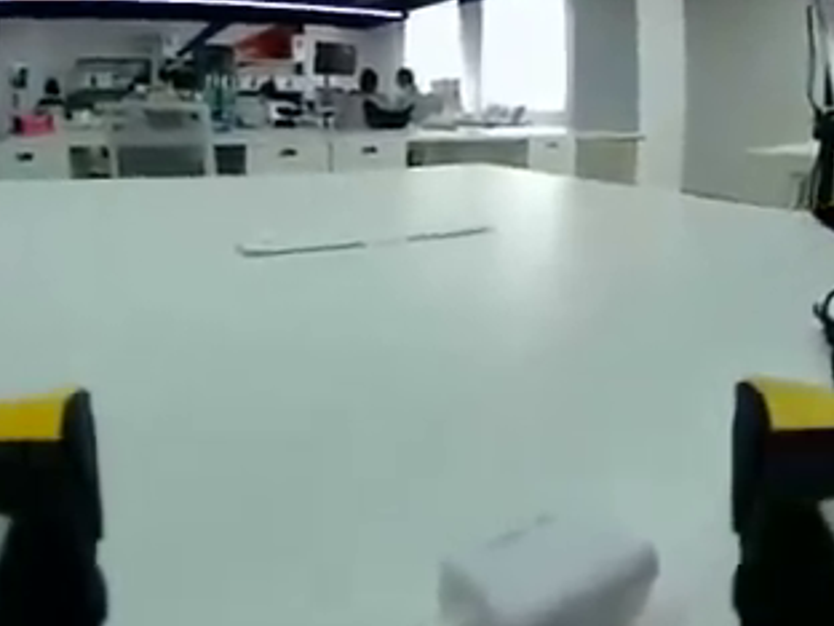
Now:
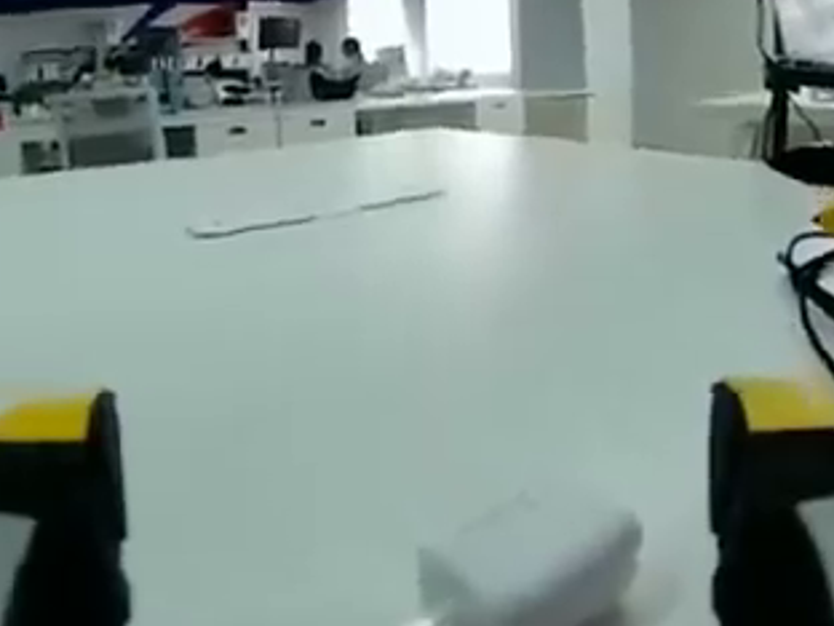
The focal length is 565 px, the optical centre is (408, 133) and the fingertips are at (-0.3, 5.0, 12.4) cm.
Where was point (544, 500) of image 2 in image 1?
[564, 522]
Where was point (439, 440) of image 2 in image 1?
[469, 467]
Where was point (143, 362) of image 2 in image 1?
[171, 370]
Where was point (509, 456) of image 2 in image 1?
[535, 485]
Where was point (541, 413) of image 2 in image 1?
[571, 448]
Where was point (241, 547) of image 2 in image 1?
[260, 556]
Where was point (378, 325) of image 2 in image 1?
[418, 355]
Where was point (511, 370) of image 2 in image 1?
[547, 407]
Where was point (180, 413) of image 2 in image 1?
[204, 423]
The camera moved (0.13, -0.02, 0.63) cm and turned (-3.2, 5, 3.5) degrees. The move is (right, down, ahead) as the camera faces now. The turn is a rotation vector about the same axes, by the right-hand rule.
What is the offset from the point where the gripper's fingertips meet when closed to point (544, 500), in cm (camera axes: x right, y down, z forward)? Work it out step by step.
Same point in image 1: (564, 522)
Lens distortion: too large to triangulate
Estimated depth ≈ 11.8 cm
Right of the camera ≈ 3.4 cm
Down from the camera ≈ 9.3 cm
From the fingertips = (right, down, depth) - fingertips = (3.4, 9.3, 11.8) - (-0.3, 5.0, 12.4) = (3.7, 4.3, -0.6) cm
Between the fingers? no
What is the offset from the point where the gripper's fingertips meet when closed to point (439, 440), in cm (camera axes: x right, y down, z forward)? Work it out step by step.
Same point in image 1: (469, 467)
Lens distortion: too large to triangulate
Estimated depth ≈ 20.3 cm
Right of the camera ≈ 1.3 cm
Down from the camera ≈ 12.3 cm
From the fingertips = (right, down, depth) - fingertips = (1.3, 12.3, 20.3) - (-0.3, 5.0, 12.4) = (1.6, 7.3, 7.9) cm
Between the fingers? no
